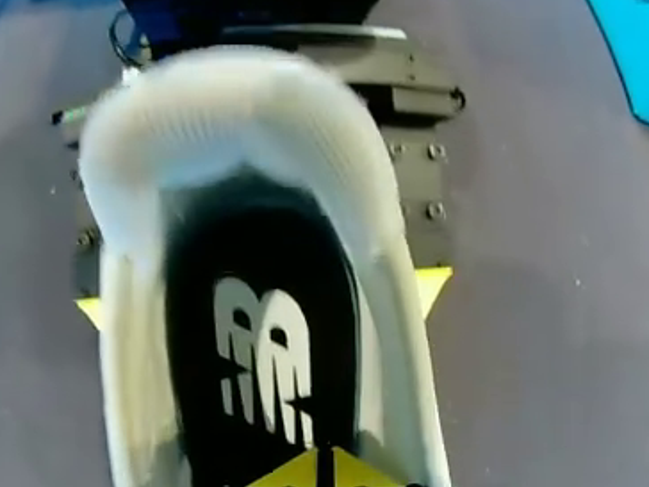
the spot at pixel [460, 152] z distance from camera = 17.2 centimeters
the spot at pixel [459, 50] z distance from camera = 18.1 centimeters
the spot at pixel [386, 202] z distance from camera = 5.6 centimeters
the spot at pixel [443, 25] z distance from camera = 18.2 centimeters
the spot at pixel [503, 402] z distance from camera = 16.1 centimeters
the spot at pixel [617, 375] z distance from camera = 17.2 centimeters
